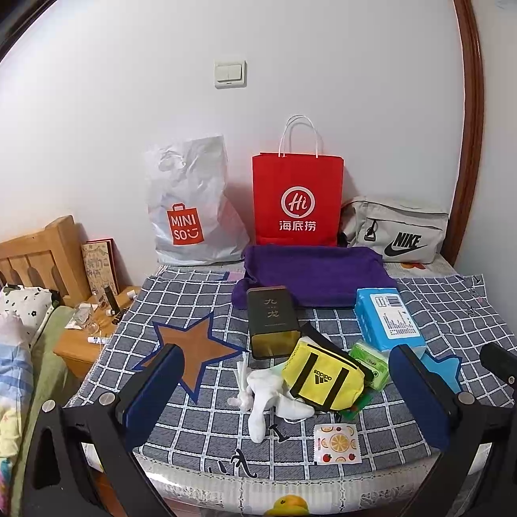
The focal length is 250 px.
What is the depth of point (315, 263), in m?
0.65
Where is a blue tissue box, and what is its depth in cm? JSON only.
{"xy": [387, 325], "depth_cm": 38.3}
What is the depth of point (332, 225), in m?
0.64
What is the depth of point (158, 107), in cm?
52.7
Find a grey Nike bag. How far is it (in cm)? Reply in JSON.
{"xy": [402, 230], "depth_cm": 63.6}
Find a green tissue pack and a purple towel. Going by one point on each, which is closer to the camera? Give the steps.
Green tissue pack: pixel (369, 356), depth: about 33.5 cm
Purple towel: pixel (318, 275), depth: about 60.4 cm
Compare the depths: 33.5 < 60.4
Answer: green tissue pack
